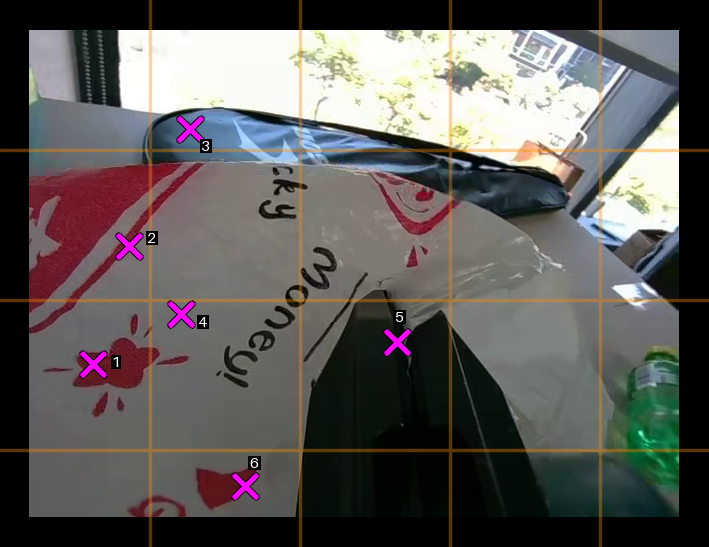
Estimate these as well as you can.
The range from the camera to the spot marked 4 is 0.106 m.
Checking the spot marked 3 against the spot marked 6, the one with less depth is the spot marked 6.
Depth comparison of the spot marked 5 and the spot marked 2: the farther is the spot marked 2.
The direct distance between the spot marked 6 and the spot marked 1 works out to 0.050 m.
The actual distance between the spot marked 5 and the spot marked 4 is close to 0.062 m.
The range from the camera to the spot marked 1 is 0.102 m.
